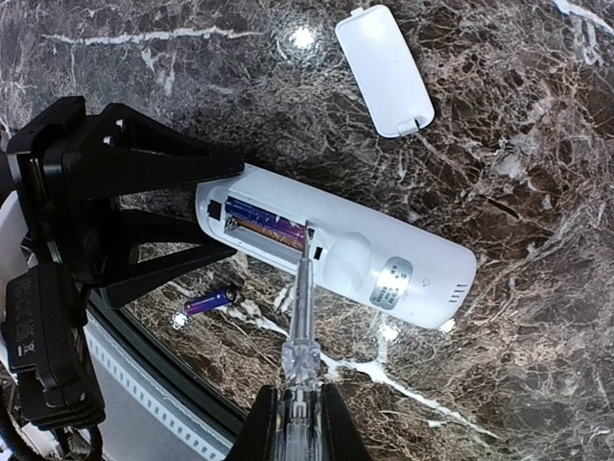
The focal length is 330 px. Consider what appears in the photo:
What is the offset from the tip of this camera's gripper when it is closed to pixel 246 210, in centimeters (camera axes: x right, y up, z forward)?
(-2.5, 6.2, 6.0)

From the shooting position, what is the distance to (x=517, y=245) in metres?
0.129

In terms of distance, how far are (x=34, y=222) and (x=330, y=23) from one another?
163 millimetres

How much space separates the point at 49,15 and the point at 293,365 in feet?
1.257

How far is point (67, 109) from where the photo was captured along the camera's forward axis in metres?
0.120

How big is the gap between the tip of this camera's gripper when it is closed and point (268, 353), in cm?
11.8

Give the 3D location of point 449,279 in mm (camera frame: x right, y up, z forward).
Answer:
(64, -20, 128)

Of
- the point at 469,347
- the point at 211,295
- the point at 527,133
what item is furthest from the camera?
the point at 211,295

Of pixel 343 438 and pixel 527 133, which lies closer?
pixel 343 438

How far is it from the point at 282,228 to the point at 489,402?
158mm

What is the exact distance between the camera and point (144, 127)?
0.476ft

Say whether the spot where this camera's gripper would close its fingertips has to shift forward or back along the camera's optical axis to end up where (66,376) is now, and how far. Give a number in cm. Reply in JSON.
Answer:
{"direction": "back", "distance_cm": 2.5}

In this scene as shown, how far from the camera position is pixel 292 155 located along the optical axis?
0.162 m

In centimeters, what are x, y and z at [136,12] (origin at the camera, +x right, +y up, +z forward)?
(-11.3, 15.3, 17.6)

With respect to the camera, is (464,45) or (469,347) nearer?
(464,45)

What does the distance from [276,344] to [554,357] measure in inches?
6.61

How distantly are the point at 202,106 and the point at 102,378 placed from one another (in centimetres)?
35.4

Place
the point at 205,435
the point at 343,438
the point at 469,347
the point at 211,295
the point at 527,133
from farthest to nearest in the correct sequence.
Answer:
1. the point at 205,435
2. the point at 211,295
3. the point at 469,347
4. the point at 527,133
5. the point at 343,438

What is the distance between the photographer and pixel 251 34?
15.1cm

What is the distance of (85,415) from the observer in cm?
7.4

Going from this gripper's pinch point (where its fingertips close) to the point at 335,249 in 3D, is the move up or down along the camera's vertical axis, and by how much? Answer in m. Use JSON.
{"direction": "up", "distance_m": 0.044}

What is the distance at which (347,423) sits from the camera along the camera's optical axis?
6.8 cm

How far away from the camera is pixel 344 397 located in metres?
0.192

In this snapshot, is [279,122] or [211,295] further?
[211,295]

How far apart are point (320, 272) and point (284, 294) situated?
0.150 ft

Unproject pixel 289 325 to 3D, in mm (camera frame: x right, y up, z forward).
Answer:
(-5, -56, 192)

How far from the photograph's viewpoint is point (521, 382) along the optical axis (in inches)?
5.62
